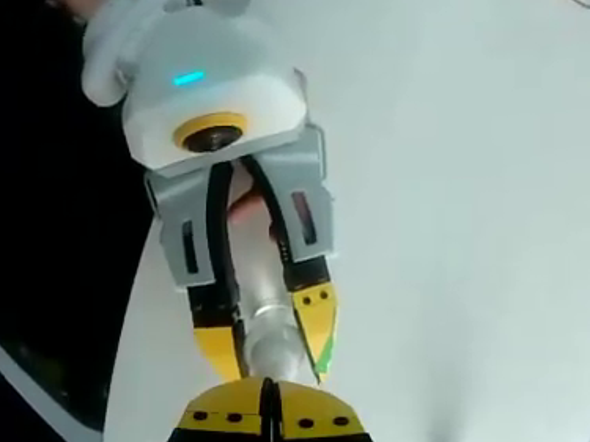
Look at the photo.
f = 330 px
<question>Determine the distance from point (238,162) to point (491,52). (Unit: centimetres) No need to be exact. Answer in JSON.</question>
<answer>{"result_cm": 27}</answer>
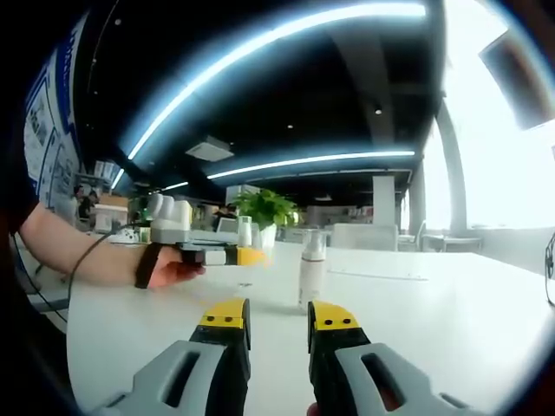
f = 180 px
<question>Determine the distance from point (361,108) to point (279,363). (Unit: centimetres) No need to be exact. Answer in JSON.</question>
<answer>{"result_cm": 311}</answer>
